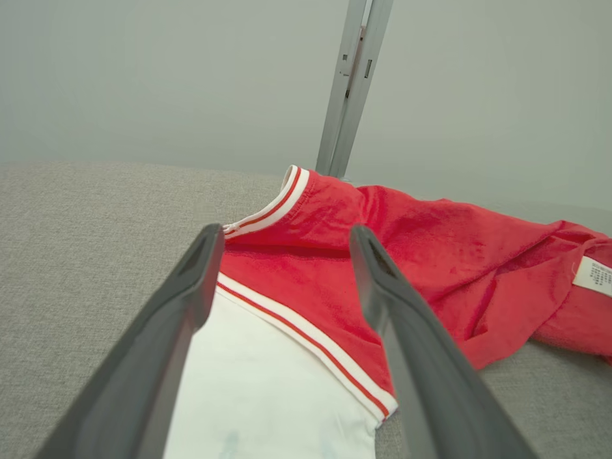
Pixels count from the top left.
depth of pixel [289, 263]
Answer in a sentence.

I'd estimate 26.4 cm.

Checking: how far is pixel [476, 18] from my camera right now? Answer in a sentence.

I'd estimate 60.5 cm.

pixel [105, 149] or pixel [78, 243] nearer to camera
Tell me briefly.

Pixel [78, 243], by the look of it.

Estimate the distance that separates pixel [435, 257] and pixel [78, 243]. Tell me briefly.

Approximately 30.2 cm.

